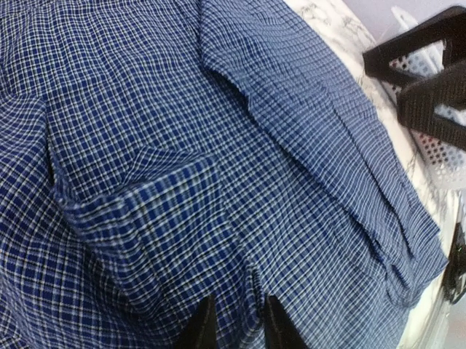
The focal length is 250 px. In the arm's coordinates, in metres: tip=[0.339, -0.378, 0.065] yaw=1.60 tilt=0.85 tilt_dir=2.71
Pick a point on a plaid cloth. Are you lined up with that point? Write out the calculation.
Plaid cloth: pixel (140, 114)
Where the gripper would land if it went straight down: (213, 296)
Gap right in the picture ≈ -0.047 m
Gap up in the picture ≈ 0.109 m
Picture right, in the arm's axes = (cos(yaw), sin(yaw)) = (cos(1.60), sin(1.60)) = (-0.029, 1.000)
Picture up, in the arm's axes = (-sin(yaw), cos(yaw)) = (-1.000, -0.029)
Move = gap right × picture right + gap up × picture up = -0.047 × (-0.029, 1.000) + 0.109 × (-1.000, -0.029) = (-0.108, -0.050) m
Goal = tip + move = (0.339, -0.378) + (-0.108, -0.050) = (0.231, -0.428) m
Length of the move = √((-0.108)² + (-0.050)²) = 0.119 m
Lined up (within 0.02 m)? 0.119 ≥ 0.02, so no
